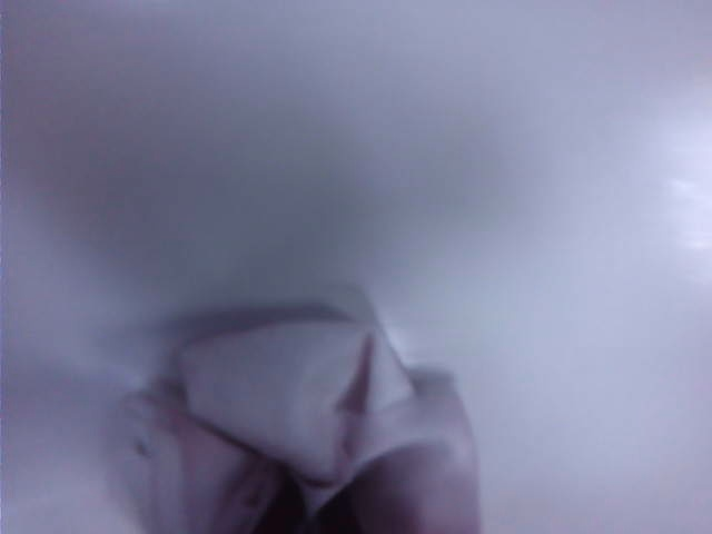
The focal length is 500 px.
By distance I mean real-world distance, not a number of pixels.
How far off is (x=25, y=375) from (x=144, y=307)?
0.100 ft

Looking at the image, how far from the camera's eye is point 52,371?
111 mm

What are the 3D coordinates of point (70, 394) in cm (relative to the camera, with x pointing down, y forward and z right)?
(2.8, 11.4, -6.6)

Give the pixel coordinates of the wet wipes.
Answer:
[302,427]

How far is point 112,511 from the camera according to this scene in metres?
0.118

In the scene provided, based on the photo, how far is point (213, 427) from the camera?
0.365ft

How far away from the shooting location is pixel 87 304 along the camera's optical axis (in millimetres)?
106

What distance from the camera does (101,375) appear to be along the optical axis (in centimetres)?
11.4

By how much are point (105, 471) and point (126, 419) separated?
0.048 feet

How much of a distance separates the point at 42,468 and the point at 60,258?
0.053 metres

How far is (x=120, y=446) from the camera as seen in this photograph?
116 mm

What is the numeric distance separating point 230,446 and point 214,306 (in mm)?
31

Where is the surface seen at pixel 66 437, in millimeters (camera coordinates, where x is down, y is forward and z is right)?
(39, 116, -68)

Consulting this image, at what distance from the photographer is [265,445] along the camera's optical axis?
0.354 ft

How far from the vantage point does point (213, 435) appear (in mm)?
111
